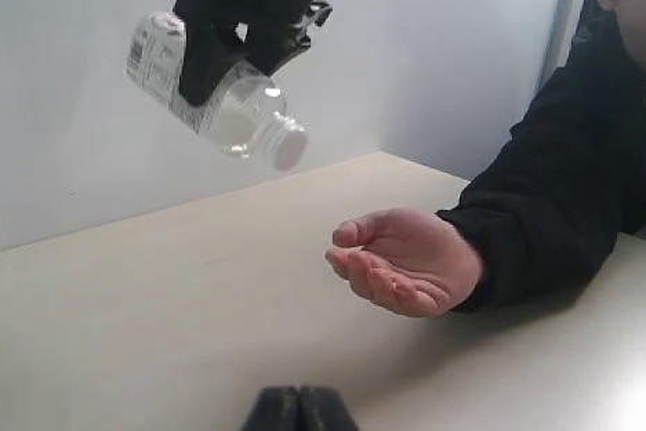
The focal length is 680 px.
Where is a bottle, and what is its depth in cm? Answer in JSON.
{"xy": [246, 122], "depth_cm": 44.8}
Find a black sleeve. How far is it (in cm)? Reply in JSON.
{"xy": [540, 214], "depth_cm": 65.4}
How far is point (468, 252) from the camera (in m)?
0.561
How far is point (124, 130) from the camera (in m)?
0.728
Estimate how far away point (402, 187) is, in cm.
94.3
